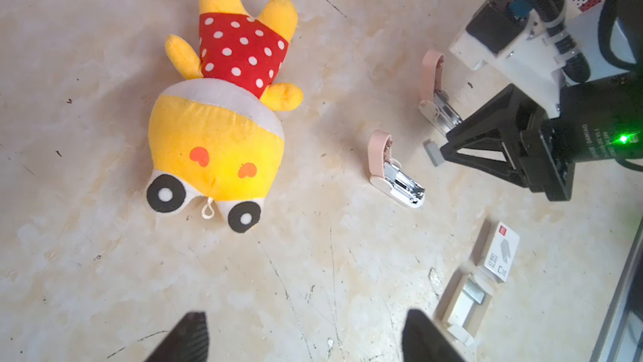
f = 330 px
- the plush toy at (217, 134) offset from gripper (L/R): left: 6.4 centimeters
- tool tip to the plush toy at (217, 134) along axis: 17.3 centimeters
